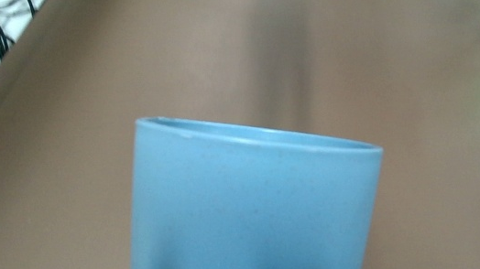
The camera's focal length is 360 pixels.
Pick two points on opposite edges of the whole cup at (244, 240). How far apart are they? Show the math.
Actual size ≈ 6.8 cm
Edge pixels: (131, 232), (363, 250)
Size in the image = √((363 − 131)² + (250 − 232)²) = 233 px
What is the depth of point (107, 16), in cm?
68.3
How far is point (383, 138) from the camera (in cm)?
61.8
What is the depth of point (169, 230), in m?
0.09
